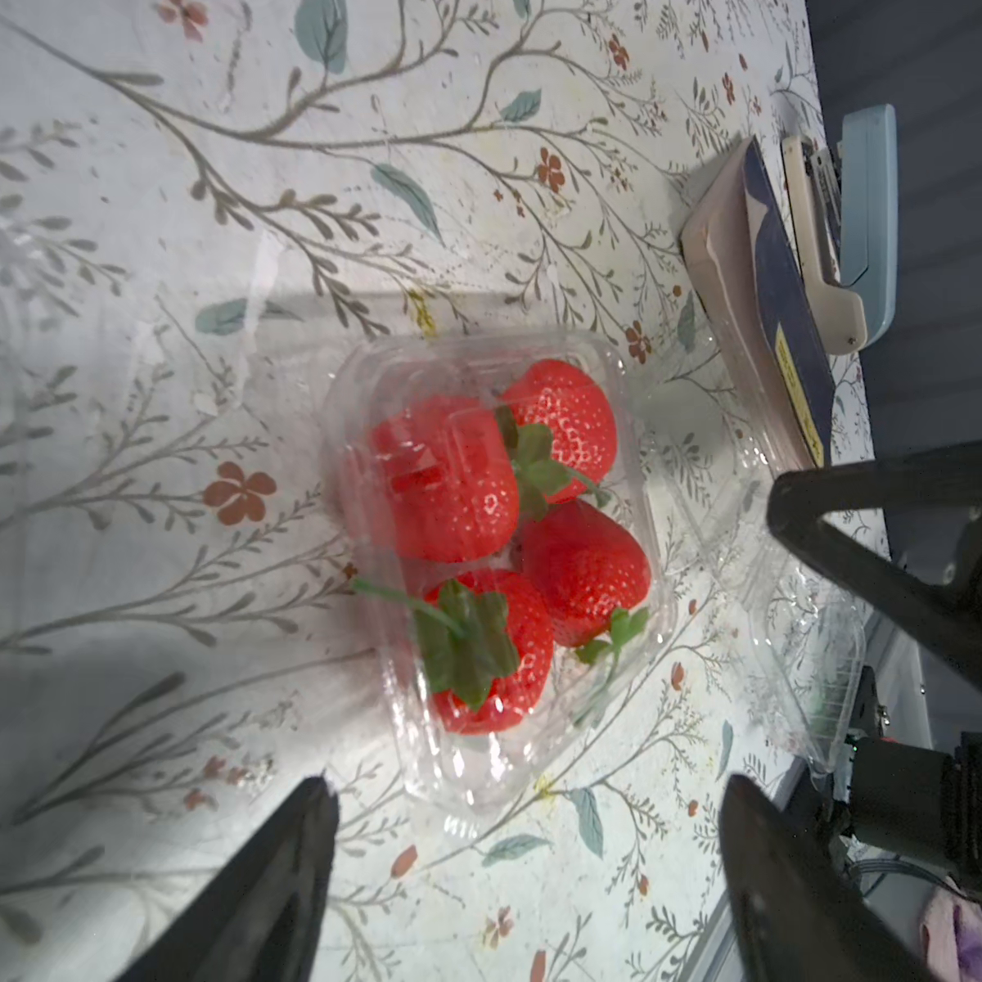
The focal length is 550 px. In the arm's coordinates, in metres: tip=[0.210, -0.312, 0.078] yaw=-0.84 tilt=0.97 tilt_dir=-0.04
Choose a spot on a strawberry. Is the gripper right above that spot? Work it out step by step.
Strawberry: pixel (586, 564)
Spot straight below the gripper: (346, 737)
Offset right in the picture ≈ 0.044 m
Offset up in the picture ≈ 0.040 m
Picture right, in the arm's axes = (cos(yaw), sin(yaw)) = (cos(-0.84), sin(-0.84)) = (0.667, -0.745)
Picture up, in the arm's axes = (-sin(yaw), cos(yaw)) = (0.745, 0.667)
Move = offset right * picture right + offset up * picture up = 0.044 * (0.667, -0.745) + 0.040 * (0.745, 0.667) = (0.059, -0.006) m
New position = tip + move = (0.210, -0.312) + (0.059, -0.006) = (0.269, -0.318) m
Length of the move = sqrt(0.059^2 + (-0.006)^2) = 0.059 m
Lined up (within 0.02 m)? 0.059 >= 0.02, so no
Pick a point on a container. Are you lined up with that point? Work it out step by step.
Container: pixel (466, 772)
Spot straight below the gripper: (346, 737)
Offset right in the picture ≈ 0.040 m
Offset up in the picture ≈ -0.016 m
Picture right, in the arm's axes = (cos(yaw), sin(yaw)) = (cos(-0.84), sin(-0.84)) = (0.667, -0.745)
Picture up, in the arm's axes = (-sin(yaw), cos(yaw)) = (0.745, 0.667)
Move = offset right * picture right + offset up * picture up = 0.040 * (0.667, -0.745) + (-0.016) * (0.745, 0.667) = (0.015, -0.040) m
New position = tip + move = (0.210, -0.312) + (0.015, -0.040) = (0.225, -0.352) m
Length of the move = sqrt(0.015^2 + (-0.040)^2) = 0.043 m
Lined up (within 0.02 m)? 0.043 >= 0.02, so no
